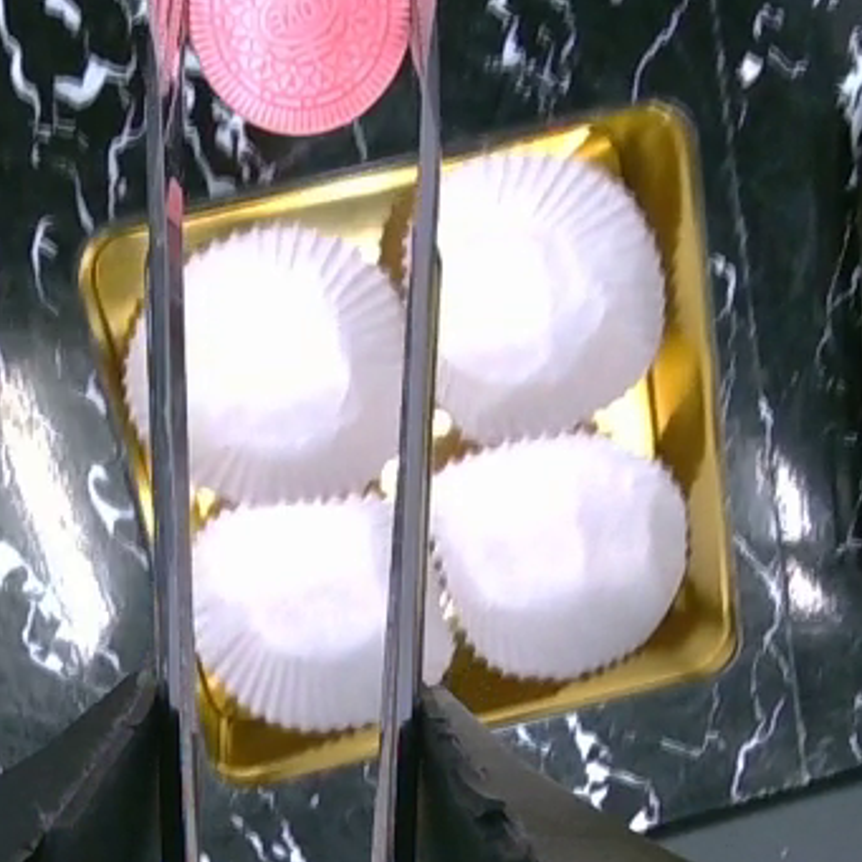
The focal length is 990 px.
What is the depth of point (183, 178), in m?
0.30
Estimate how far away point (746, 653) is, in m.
0.37
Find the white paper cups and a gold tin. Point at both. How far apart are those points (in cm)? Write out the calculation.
White paper cups: pixel (264, 362), depth: about 30.6 cm
Gold tin: pixel (112, 286), depth: about 28.1 cm
Offset in the image plane: about 4.5 cm
Depth offset = 30.6 - 28.1 = 2.5 cm
Straight-line distance = sqrt(offset in the image plane^2 + depth offset^2) = sqrt(4.5^2 + 2.5^2) = 5.1 cm
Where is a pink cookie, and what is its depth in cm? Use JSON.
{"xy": [302, 41], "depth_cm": 14.6}
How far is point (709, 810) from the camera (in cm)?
38.4
